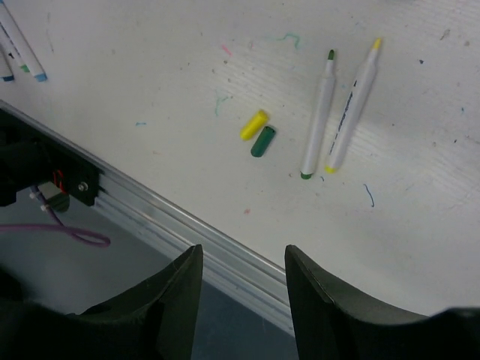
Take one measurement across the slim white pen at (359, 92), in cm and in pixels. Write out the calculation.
Actual span ≈ 11.2 cm
Endpoints: (329, 173), (380, 38)
Apparent span = √((380 - 329)² + (173 - 38)²) = 144 px
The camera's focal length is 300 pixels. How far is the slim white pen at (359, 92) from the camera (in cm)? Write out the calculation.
Depth = focal length × actual span / apparent span = 300 × 11.2 / 144 = 23.3 cm
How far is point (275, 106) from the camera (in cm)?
26.9
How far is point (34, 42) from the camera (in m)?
0.359
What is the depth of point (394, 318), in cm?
6.4
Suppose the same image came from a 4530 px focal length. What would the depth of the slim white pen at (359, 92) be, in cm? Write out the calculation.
Depth = focal length × actual span / apparent span = 4530 × 11.2 / 144 = 352.3 cm
